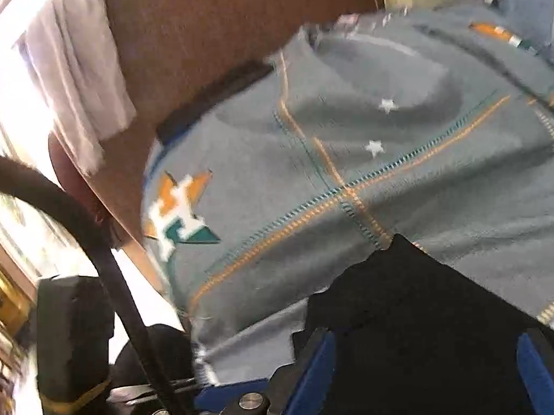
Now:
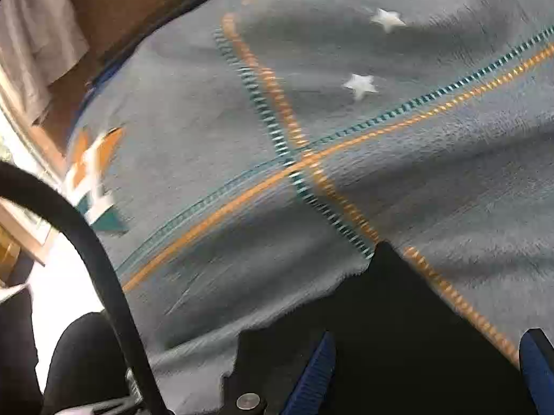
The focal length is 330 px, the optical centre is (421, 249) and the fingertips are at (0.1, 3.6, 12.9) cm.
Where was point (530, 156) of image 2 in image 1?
[486, 180]
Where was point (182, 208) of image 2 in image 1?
[263, 224]
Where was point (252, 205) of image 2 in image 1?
[314, 221]
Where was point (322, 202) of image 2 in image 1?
[358, 218]
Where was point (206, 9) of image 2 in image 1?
[257, 94]
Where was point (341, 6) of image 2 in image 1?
[357, 97]
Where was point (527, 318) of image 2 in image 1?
[489, 272]
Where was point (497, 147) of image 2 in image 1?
[463, 177]
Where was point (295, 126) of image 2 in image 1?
[337, 172]
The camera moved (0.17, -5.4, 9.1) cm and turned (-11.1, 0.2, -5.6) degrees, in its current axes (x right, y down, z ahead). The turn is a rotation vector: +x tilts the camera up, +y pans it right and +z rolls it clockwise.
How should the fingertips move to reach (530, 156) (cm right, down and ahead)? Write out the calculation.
Same point in image 1: (486, 180)
Lens distortion: too large to triangulate
Depth by eye ≈ 17.1 cm
Right of the camera ≈ 6.0 cm
Down from the camera ≈ -5.1 cm
Offset = (right, down, depth) - fingertips = (6.0, -5.1, 17.1) - (0.1, 3.6, 12.9) = (5.9, -8.7, 4.2) cm
Between the fingers? no
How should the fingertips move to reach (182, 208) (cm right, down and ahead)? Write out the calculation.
Same point in image 1: (263, 224)
Lens distortion: too large to triangulate
Depth by eye ≈ 12.8 cm
Right of the camera ≈ -11.6 cm
Down from the camera ≈ -2.0 cm
Offset = (right, down, depth) - fingertips = (-11.6, -2.0, 12.8) - (0.1, 3.6, 12.9) = (-11.7, -5.6, -0.1) cm
Between the fingers? no
